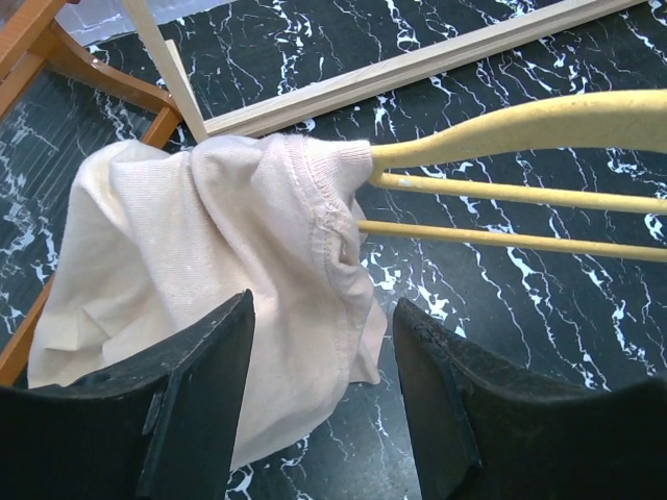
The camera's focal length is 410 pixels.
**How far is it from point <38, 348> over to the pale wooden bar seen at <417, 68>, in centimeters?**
Roughly 44.0 centimeters in a straight line.

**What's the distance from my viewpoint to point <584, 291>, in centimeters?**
I'd say 39.9 centimeters.

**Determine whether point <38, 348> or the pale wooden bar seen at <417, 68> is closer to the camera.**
That would be point <38, 348>.

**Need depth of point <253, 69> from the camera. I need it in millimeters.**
Close to 464 millimeters.

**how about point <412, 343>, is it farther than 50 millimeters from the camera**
Yes.

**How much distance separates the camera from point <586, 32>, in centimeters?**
It's 48.4 centimeters away.

